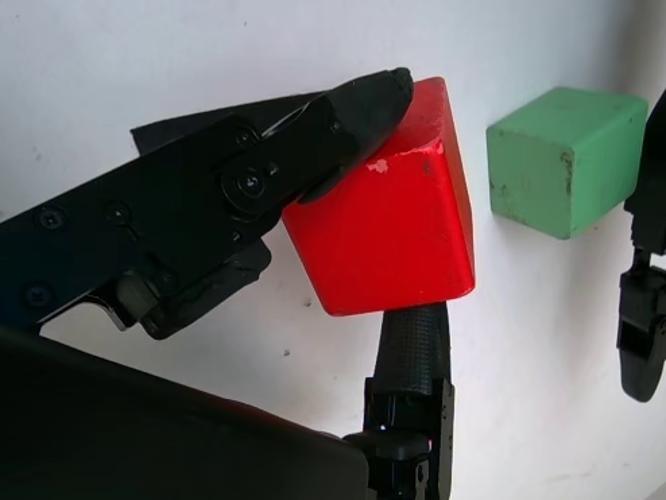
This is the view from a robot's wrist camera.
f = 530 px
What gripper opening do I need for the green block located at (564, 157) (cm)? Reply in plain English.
About 6.6 centimeters across.
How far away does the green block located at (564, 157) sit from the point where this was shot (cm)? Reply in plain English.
21.6 centimeters.
